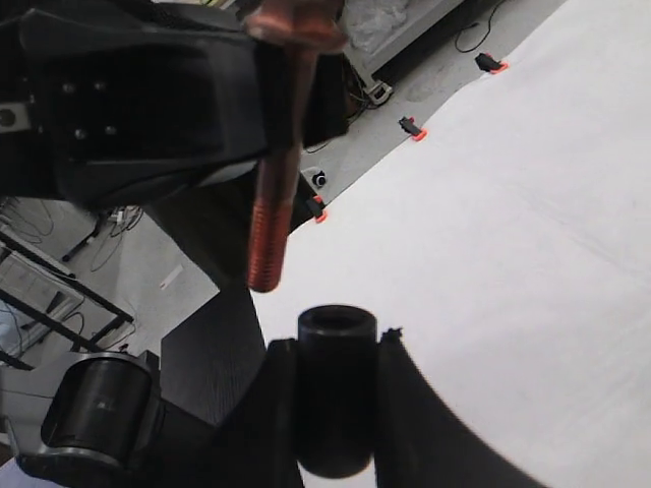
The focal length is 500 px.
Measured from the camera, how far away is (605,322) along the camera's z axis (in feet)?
1.16

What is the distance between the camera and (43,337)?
316.6cm

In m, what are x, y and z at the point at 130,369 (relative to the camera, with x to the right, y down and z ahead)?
(-0.169, 0.124, 0.426)

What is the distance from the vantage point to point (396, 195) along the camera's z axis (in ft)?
1.98

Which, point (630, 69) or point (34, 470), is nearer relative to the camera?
point (34, 470)

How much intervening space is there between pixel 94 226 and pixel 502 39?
3.19 metres

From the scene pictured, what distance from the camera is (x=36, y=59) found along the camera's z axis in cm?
11.6

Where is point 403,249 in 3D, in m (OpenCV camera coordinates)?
(0.078, 0.028, 0.531)

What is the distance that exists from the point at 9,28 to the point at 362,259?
46.4 cm

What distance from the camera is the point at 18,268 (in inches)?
122.63

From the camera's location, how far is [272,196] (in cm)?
11.6

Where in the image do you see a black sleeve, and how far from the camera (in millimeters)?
(336,391), 101 millimeters

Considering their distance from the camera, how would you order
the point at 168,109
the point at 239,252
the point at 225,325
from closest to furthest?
1. the point at 168,109
2. the point at 225,325
3. the point at 239,252

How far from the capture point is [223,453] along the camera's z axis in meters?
0.07

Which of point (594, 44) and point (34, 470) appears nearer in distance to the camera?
point (34, 470)

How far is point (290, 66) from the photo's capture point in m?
0.10

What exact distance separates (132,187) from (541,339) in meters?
0.34

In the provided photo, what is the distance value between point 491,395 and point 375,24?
257.6 cm
